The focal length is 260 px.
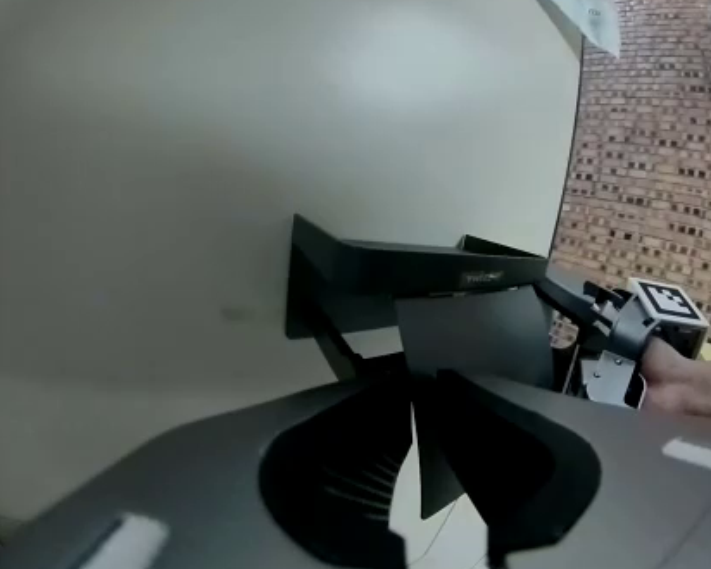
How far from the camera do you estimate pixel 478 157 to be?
0.738 ft

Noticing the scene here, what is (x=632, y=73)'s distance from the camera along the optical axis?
33.95 inches

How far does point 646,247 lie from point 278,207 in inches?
79.63

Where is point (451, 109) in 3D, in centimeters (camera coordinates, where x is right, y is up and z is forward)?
(8.1, 16.1, 19.4)

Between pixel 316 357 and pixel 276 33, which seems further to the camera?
pixel 316 357

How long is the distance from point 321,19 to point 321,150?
3.84 inches

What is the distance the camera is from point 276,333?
0.676ft

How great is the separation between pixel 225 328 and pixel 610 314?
28.9cm

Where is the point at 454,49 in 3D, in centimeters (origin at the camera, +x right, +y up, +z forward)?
(8.0, 22.0, 17.1)

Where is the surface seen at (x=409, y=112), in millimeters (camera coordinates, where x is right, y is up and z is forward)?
(39, 141, 183)

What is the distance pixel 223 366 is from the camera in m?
0.197

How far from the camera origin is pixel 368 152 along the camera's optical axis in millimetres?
183

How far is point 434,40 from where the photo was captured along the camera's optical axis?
0.162m

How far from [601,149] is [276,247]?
7.692 feet

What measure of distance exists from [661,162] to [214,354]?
2286 mm

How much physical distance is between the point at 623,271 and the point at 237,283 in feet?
6.655

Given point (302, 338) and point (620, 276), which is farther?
point (620, 276)

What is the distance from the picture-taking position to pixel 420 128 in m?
0.191

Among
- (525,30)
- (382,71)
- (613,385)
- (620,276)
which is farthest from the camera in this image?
(620,276)

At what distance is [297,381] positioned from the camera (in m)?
0.228

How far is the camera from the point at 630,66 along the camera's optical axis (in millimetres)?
856

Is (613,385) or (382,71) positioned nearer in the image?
(613,385)

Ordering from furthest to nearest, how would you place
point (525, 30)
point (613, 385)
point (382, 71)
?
point (525, 30) > point (382, 71) > point (613, 385)
